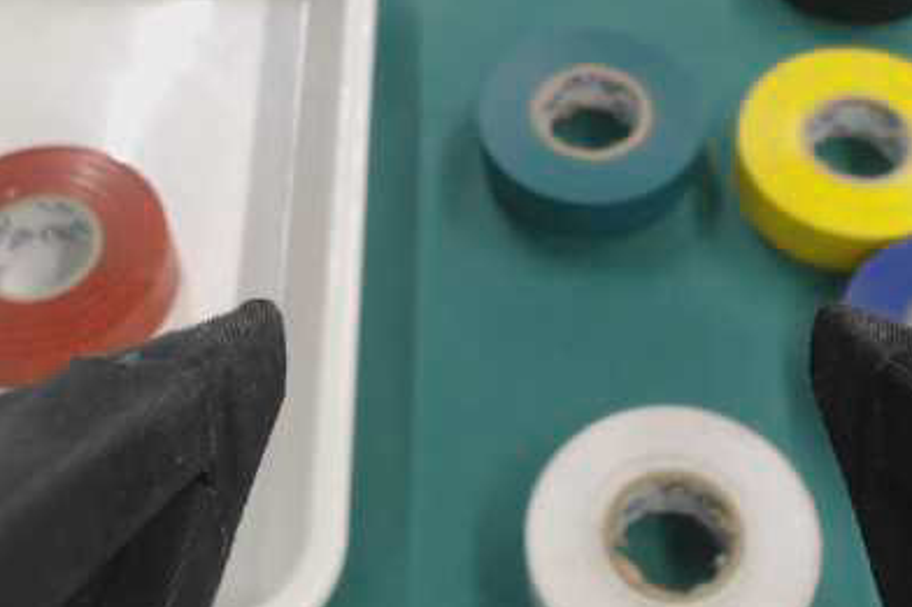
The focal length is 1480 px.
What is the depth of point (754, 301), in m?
0.45
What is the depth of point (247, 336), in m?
0.15
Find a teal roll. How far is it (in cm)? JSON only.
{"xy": [592, 117], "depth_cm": 48.4}
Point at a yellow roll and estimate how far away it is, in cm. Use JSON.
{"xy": [829, 217], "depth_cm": 44.4}
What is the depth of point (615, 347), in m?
0.44
